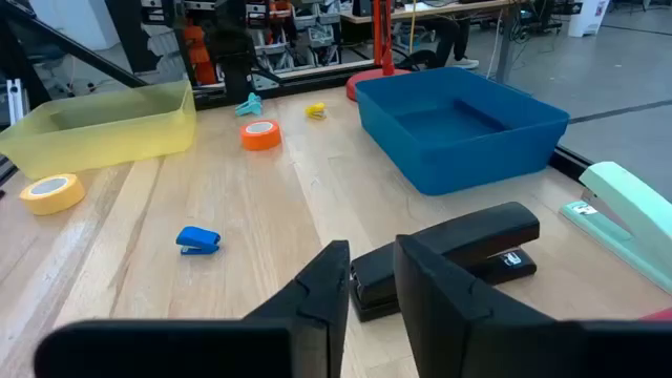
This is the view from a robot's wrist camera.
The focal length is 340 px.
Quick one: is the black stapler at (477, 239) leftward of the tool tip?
no
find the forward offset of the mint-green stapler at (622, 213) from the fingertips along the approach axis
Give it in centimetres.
16.1
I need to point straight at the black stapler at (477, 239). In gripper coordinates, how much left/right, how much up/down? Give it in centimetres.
right 9.4 / down 6.6
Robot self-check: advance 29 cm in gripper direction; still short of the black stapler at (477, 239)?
no
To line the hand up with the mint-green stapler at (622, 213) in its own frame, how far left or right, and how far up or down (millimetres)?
right 229 / down 60
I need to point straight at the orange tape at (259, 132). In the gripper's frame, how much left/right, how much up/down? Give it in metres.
left 0.127 / down 0.041
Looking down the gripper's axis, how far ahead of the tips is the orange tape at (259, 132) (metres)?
0.412
